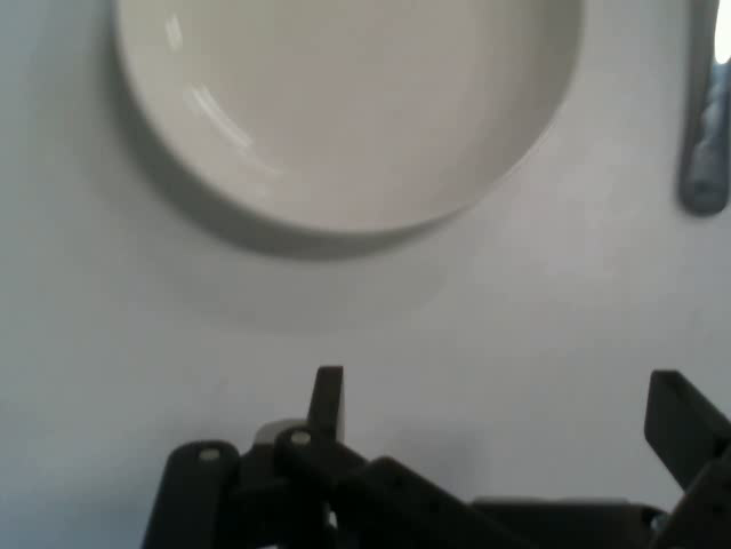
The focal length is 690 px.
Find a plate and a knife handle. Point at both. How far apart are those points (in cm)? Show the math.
Plate: pixel (343, 103), depth ≈ 28.4 cm
Knife handle: pixel (707, 126), depth ≈ 29.8 cm
Difference across the image ≈ 15.5 cm
Depth difference = 29.8 - 28.4 = 1.4 cm
Straight-line distance = √(difference across the image² + depth difference²) = √(15.5² + 1.4²) = 15.6 cm
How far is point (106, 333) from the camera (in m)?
0.28
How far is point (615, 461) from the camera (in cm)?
28.6
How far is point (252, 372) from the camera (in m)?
0.28
